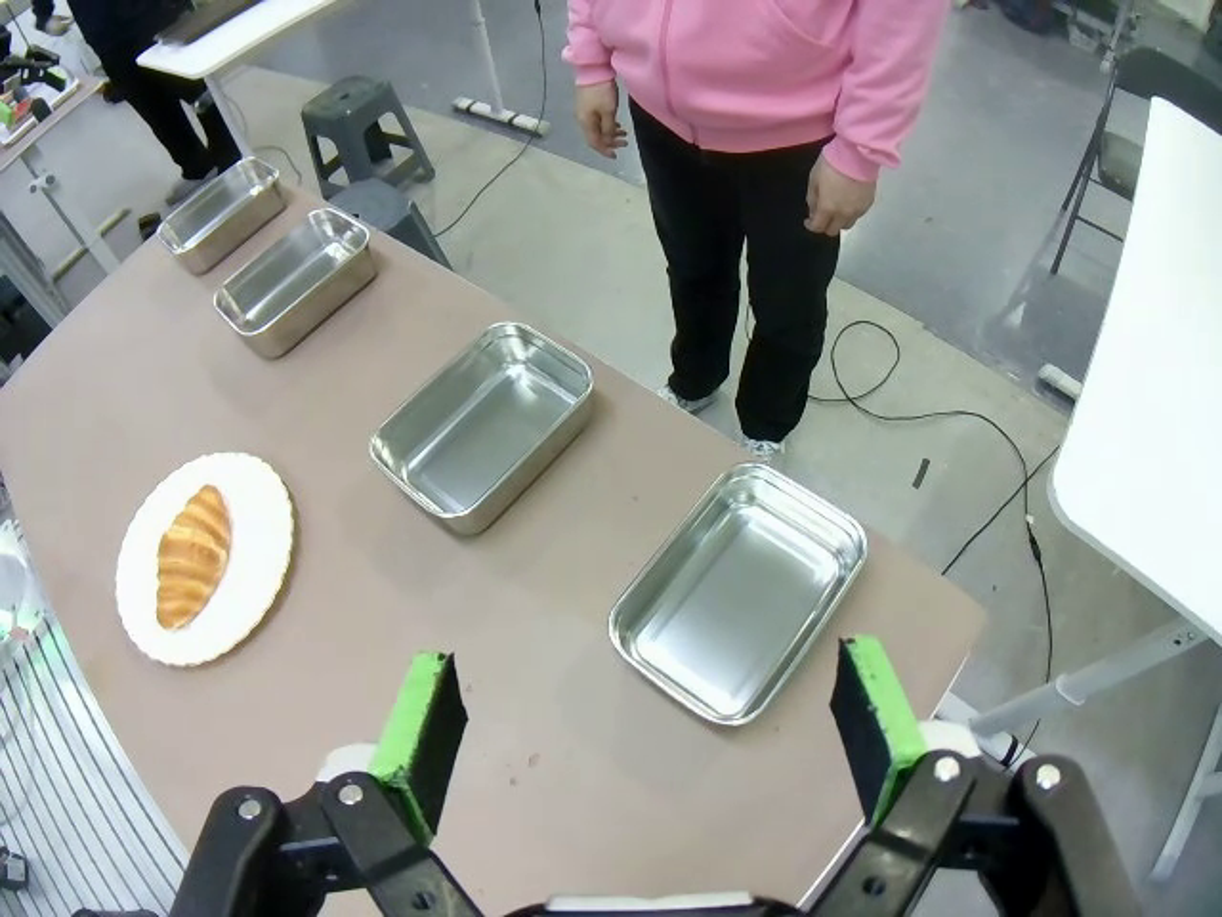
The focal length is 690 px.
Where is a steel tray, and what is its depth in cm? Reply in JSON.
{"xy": [732, 602], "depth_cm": 54.0}
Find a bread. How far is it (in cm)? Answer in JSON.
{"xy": [193, 553], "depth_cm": 55.4}
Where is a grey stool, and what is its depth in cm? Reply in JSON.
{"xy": [346, 113], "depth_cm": 203.7}
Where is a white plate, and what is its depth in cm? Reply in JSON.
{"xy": [252, 488], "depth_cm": 61.8}
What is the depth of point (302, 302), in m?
0.683
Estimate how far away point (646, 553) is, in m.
0.565
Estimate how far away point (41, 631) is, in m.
0.713
